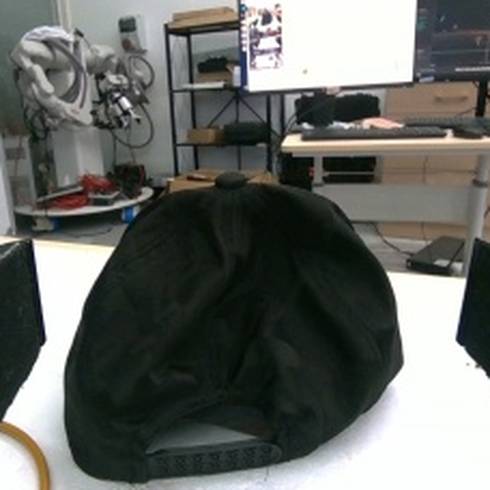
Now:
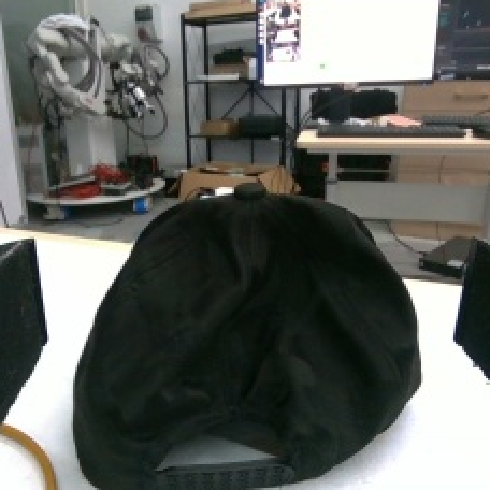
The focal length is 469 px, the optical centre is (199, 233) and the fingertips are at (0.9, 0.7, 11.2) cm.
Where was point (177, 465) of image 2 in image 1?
[167, 448]
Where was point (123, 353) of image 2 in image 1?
[111, 340]
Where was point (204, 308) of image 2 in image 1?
[189, 294]
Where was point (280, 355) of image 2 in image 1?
[265, 339]
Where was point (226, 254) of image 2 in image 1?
[210, 242]
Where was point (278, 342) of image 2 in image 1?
[262, 327]
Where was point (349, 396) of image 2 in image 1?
[332, 376]
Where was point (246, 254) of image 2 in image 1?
[228, 241]
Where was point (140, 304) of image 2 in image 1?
[127, 292]
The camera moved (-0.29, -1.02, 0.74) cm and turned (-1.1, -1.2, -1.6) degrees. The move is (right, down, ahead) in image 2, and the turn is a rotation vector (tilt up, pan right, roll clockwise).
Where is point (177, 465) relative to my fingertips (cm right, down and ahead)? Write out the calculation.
Same point in image 1: (167, 448)
Lens distortion: small
Without the rotation = (167, 448) rotated by (1.1, 1.2, 1.6) degrees = (171, 436)
Disparity in y = 436 - 465 = -29 px
Pixels from centre = 436 - 233 = 203 px
Depth = (focal length * move down - pixels from centre * move ahead) / disparity = (469 * (-1.02) - 203 * 0.74) / (-29) = (-478.38 - 150.22) / (-29) = -628.6 / (-29) = 21.7 cm
Right of the camera = (x - centre x) * depth / focal length = (177 - 199) * 21.7 / 469 = -1.0 cm
Down from the camera = (y - centre y) * depth / focal length = (465 - 233) * 21.7 / 469 = 10.7 cm
From the fingertips = (right, down, depth) - fingertips = (-1.0, 10.7, 21.7) - (0.9, 0.7, 11.2) = (-1.9, 10.0, 10.5) cm
Between the fingers? no
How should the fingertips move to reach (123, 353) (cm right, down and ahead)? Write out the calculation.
Same point in image 1: (111, 340)
Lens distortion: small
Without the rotation = (111, 340) rotated by (1.1, 1.2, 1.6) degrees = (119, 328)
Disparity in y = 328 - 353 = -25 px
Pixels from centre = 328 - 233 = 95 px
Depth = (focal length * move down - pixels from centre * move ahead) / disparity = (469 * (-1.02) - 95 * 0.74) / (-25) = (-478.38 - 70.3) / (-25) = -548.68 / (-25) = 21.9 cm
Right of the camera = (x - centre x) * depth / focal length = (123 - 199) * 21.9 / 469 = -3.5 cm
Down from the camera = (y - centre y) * depth / focal length = (353 - 233) * 21.9 / 469 = 5.6 cm
From the fingertips = (right, down, depth) - fingertips = (-3.5, 5.6, 21.9) - (0.9, 0.7, 11.2) = (-4.4, 4.9, 10.7) cm
Between the fingers? no
